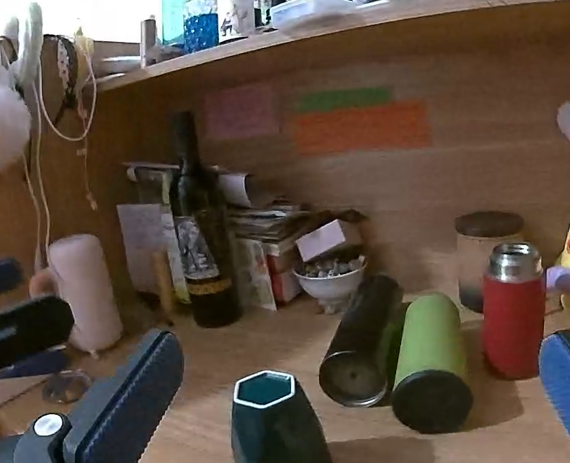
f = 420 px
(1) closest to cam between the spot at pixel 189,106 and the spot at pixel 341,148?
Solution: the spot at pixel 341,148
(2) What's the depth to the spot at pixel 270,343, in mm?
Solution: 524 millimetres
(3) Which sits further from the lens, the spot at pixel 45,124 or the spot at pixel 305,74?
Solution: the spot at pixel 305,74
